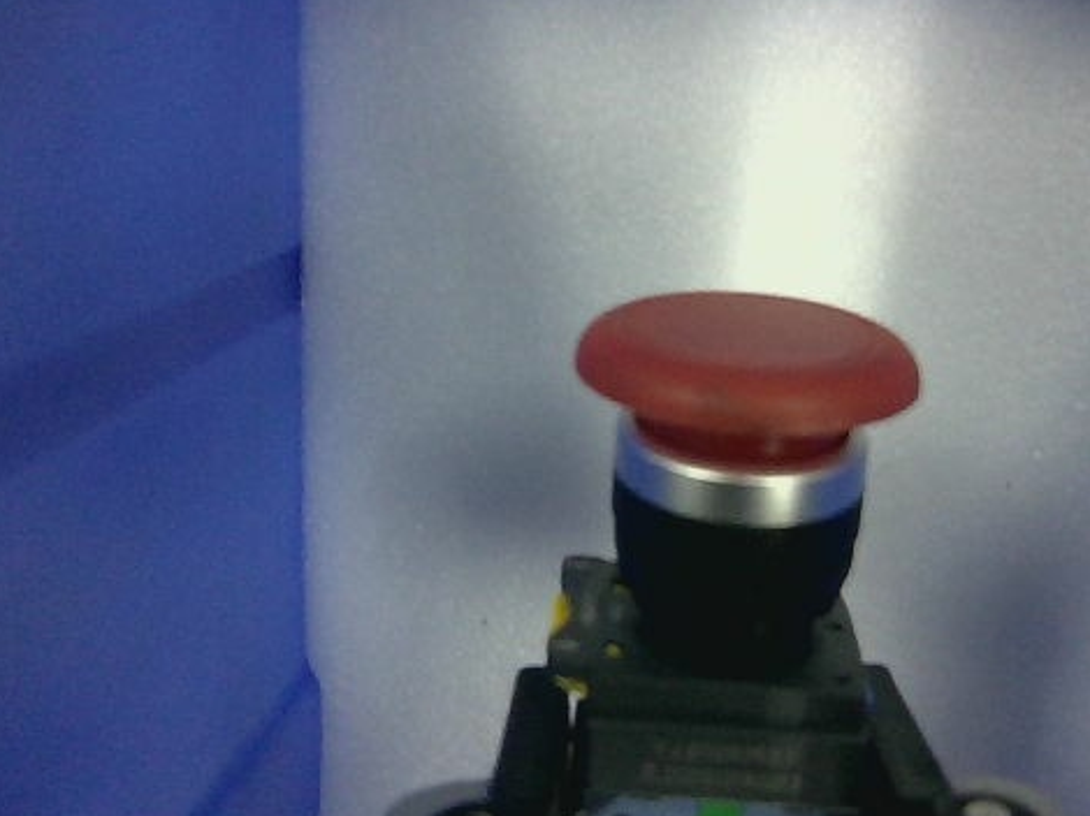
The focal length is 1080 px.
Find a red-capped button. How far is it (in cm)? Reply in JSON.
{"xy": [738, 379], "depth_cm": 12.0}
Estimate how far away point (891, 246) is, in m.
0.170
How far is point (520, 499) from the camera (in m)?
0.190
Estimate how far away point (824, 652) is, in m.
0.131
